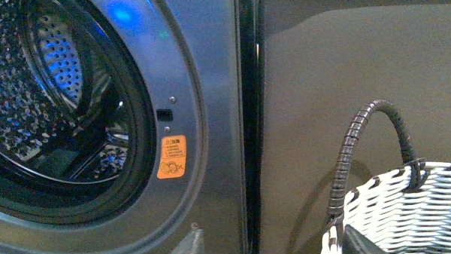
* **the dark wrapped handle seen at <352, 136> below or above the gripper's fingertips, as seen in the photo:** above
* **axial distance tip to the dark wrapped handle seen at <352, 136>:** 131 mm
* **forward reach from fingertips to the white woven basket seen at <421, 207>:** 184 mm
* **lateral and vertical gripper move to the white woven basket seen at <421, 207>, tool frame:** 189 mm to the right, 132 mm down
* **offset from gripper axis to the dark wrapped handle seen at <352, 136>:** 76 mm to the right, 24 mm down
